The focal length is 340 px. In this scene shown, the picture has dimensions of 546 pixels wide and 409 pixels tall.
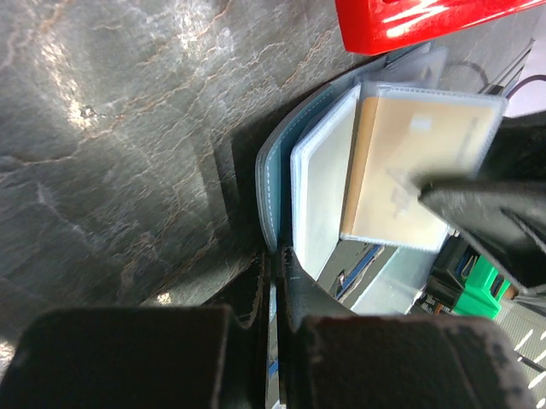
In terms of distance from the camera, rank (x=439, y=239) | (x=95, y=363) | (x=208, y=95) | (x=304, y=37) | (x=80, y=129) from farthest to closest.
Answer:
1. (x=439, y=239)
2. (x=304, y=37)
3. (x=208, y=95)
4. (x=80, y=129)
5. (x=95, y=363)

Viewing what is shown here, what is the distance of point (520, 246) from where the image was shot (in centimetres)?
17.0

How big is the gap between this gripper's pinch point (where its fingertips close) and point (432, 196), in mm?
82

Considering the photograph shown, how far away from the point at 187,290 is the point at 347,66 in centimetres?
11.4

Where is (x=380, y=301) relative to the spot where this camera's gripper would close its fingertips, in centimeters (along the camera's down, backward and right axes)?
(10.4, -28.2, 13.5)

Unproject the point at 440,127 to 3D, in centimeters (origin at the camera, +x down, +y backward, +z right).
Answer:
(-3.5, -14.8, 7.2)

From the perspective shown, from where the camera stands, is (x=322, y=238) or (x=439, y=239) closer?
(x=322, y=238)

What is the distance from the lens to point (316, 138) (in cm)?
11.3

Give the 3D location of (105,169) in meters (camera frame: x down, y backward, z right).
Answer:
(-0.009, -0.080, -0.041)

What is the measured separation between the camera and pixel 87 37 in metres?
0.07

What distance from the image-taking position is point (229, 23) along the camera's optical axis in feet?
0.29

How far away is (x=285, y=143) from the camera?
0.371 feet

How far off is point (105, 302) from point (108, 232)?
0.078 feet

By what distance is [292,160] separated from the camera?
0.354ft

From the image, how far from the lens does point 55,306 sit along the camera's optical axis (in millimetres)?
84

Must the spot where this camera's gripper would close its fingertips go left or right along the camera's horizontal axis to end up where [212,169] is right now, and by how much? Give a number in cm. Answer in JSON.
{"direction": "left", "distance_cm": 1.9}

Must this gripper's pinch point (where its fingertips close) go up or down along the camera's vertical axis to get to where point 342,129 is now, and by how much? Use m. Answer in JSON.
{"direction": "up", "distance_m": 0.051}

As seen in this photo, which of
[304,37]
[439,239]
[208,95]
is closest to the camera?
[208,95]

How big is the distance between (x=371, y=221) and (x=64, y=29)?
0.17 meters

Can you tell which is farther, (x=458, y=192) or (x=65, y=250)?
(x=458, y=192)

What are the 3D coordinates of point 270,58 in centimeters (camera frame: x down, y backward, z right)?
(-4.7, -10.6, -0.2)

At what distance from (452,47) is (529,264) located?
0.536ft

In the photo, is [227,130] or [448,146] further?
[448,146]

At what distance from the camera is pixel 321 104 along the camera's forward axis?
0.426 feet

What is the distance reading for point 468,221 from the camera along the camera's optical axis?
165mm

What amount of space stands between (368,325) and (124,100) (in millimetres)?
72

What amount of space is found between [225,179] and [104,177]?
4.1 cm
